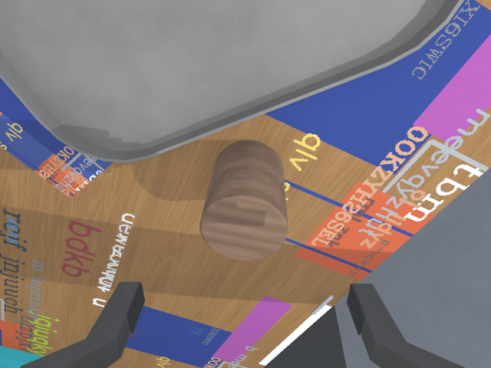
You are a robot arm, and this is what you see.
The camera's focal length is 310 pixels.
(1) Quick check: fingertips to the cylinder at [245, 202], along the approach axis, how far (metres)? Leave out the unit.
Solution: 0.046
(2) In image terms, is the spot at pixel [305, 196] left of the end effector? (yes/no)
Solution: no
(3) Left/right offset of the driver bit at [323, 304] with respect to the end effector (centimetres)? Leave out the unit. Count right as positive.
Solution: +7.5
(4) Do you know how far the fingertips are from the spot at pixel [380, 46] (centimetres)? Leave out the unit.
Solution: 14.4
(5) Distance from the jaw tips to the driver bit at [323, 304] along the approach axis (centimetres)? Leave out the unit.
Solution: 12.6
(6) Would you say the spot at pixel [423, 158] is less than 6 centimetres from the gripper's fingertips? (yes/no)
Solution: no
